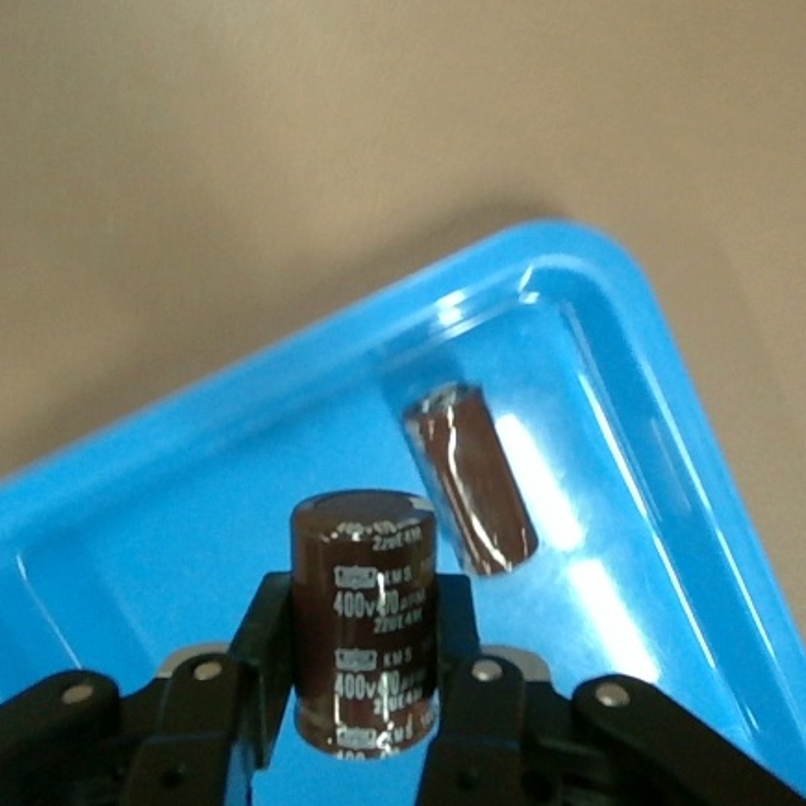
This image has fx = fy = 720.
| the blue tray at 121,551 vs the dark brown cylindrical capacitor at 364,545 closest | The dark brown cylindrical capacitor. |
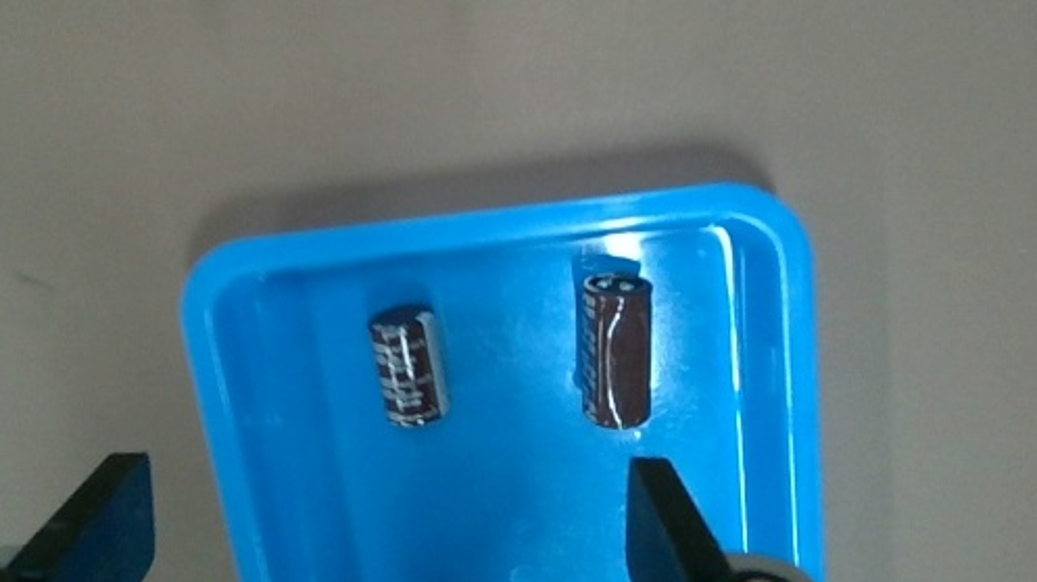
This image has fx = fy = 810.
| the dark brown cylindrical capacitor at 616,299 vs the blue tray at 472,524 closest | The dark brown cylindrical capacitor. |
